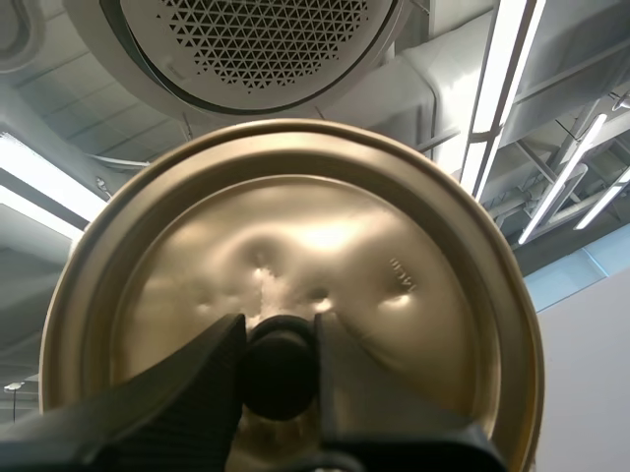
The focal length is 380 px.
> Give me the depth of the lid seen at [294, 215]. Roughly is fine. Reply in plain English.
From the lens, the lid seen at [294, 215] is about 14 centimetres away.
> Which of point [34, 134] and point [154, 256] is at the front, depth-wise? Reply in plain English.
Looking at point [34, 134] and point [154, 256], the camera sits closer to point [154, 256].
> Which is the closer of the two, point [214, 218] or point [209, 78]? Reply in plain English.
When point [214, 218] and point [209, 78] are compared by distance to the camera, the closer is point [214, 218].
> Give me the range from the camera to point [93, 141]. Roughly is fine. Reply in plain English.
The image puts point [93, 141] at a depth of 121 centimetres.
> At what distance from the camera does point [367, 314] appear? Roughly is fine. Reply in plain English.
Point [367, 314] has a depth from the camera of 14 centimetres.
> How far is point [39, 137] from where the picture was taken? Roughly is fine. Reply in plain English.
From the look of it, point [39, 137] is 95 centimetres from the camera.
> Judging from the image, how far is the lid seen at [294, 215] from point [154, 256]? Roughly is fine. Reply in plain English.
A straight line from the lid seen at [294, 215] to point [154, 256] would be 6 centimetres long.
